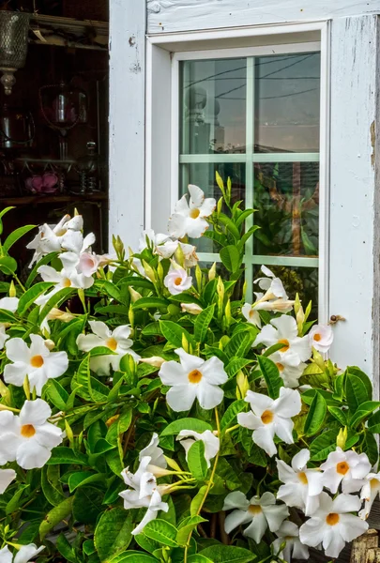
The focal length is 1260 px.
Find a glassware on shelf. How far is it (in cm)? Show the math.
Location: (63, 111)
Endpoints: (61, 82), (67, 159)
Size in pixels = sqrt((67 - 61)^2 + (159 - 82)^2) = 77 px
Physical size ≈ 21.9 cm
Distance = focal length * physical size / size in pixels = 1260 * 21.9 / 77 = 358.4 cm
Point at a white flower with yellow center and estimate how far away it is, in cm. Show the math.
Location: (271, 418)
Endpoints: (253, 441), (292, 389)
Size in pixels = sqrt((292 - 253)^2 + (441 - 389)^2) = 65 px
Physical size ≈ 7.5 cm
Distance = focal length * physical size / size in pixels = 1260 * 7.5 / 65 = 145.4 cm
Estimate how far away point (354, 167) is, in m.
1.745
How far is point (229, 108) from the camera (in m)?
1.895
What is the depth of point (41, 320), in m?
1.571
